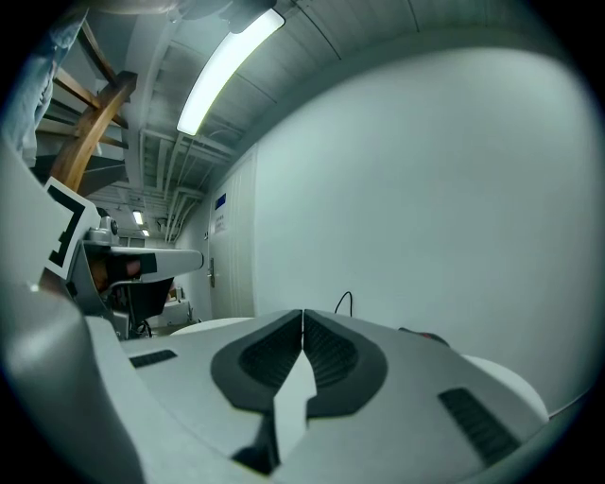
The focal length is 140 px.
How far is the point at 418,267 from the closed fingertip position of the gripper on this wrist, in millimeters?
484

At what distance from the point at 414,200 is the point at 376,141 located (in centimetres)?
30.9

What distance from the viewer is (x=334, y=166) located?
0.614 metres

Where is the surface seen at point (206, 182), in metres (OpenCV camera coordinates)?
(-1.311, -0.763, 1.637)

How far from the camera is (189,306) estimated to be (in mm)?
1696

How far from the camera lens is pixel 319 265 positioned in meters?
0.610

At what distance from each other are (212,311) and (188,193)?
148.2 cm

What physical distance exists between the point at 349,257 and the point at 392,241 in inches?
6.75

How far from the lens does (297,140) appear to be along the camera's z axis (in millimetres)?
772

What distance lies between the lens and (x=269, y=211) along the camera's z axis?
2.727 ft

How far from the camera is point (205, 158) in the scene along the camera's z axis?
1201mm

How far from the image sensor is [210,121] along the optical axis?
973 mm

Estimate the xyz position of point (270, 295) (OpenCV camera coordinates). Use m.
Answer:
(-0.183, 0.313, 0.755)

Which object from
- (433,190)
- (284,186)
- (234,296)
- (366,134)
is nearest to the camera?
(433,190)

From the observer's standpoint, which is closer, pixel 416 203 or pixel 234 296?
pixel 416 203

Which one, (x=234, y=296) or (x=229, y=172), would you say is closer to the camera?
(x=234, y=296)

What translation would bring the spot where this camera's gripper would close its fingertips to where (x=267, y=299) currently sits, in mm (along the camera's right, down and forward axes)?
(-203, 290, 663)

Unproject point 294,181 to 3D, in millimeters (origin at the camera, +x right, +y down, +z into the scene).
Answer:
(-50, -312, 743)

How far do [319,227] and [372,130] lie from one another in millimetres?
512

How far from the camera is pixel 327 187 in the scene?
625 mm

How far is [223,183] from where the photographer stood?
4.223 ft

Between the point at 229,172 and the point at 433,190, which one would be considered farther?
the point at 229,172

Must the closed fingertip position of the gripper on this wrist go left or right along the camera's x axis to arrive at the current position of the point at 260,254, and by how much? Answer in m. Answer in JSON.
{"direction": "left", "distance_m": 0.254}

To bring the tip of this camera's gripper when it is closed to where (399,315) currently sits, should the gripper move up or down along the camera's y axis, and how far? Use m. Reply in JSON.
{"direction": "down", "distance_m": 0.210}

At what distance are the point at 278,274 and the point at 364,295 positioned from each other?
1.440 feet

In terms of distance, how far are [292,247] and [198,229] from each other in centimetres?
162.1

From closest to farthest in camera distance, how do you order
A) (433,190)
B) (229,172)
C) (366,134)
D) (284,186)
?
(433,190) → (366,134) → (284,186) → (229,172)
